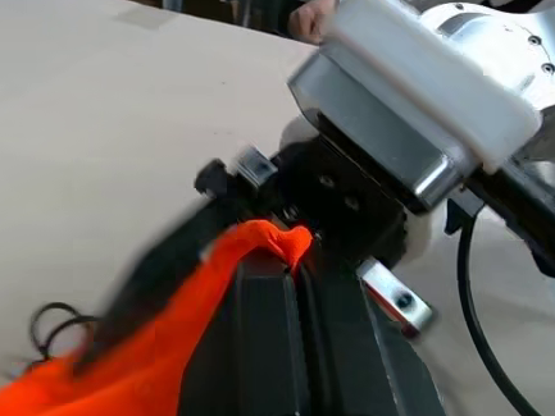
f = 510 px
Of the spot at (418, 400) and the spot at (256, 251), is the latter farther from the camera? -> yes
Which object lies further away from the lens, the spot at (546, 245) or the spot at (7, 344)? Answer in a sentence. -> The spot at (7, 344) is deeper.
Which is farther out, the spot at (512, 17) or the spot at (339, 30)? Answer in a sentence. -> The spot at (512, 17), it's more distant.
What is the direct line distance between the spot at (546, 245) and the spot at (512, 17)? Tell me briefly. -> Roughly 9.9 cm in a straight line.
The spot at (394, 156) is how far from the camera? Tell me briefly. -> 11.4 cm, roughly.
